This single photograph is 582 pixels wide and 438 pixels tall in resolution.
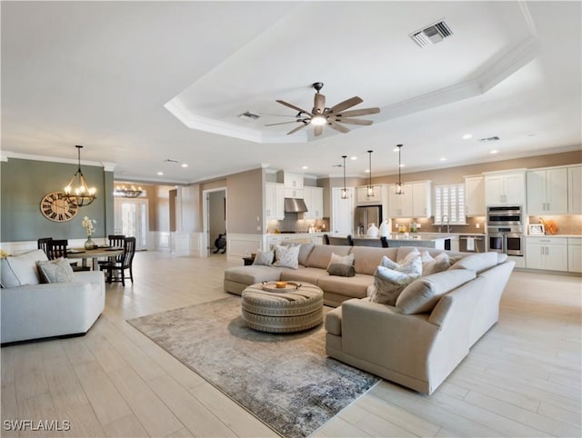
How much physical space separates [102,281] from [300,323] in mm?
2930

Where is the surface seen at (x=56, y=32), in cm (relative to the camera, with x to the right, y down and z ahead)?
(-192, -153, 242)

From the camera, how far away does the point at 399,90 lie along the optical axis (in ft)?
13.0

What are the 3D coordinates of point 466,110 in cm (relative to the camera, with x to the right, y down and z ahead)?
(254, -158, 427)

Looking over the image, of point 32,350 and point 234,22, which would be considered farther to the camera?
point 32,350

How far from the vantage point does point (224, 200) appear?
1264 centimetres

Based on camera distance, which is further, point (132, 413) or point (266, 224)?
point (266, 224)

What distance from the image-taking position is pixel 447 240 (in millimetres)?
6785

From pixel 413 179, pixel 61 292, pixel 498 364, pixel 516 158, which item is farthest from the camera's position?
pixel 413 179

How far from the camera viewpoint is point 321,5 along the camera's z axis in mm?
2350

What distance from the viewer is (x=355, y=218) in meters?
10.4

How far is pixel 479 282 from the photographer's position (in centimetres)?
263

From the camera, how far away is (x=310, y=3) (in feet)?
7.57

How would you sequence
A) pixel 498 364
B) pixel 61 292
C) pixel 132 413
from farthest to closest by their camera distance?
pixel 61 292, pixel 498 364, pixel 132 413

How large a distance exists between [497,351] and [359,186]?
7.71 metres

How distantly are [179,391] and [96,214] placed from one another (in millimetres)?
6844

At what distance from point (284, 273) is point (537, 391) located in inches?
139

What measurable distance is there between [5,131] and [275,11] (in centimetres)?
538

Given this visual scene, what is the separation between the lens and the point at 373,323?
2.45 m

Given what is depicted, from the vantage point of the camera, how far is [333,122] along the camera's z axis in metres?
3.81

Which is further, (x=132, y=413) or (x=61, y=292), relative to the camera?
(x=61, y=292)

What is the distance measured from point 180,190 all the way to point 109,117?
24.1 ft

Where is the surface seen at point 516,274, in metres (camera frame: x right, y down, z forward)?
(5.17, 1.28, 6.75)
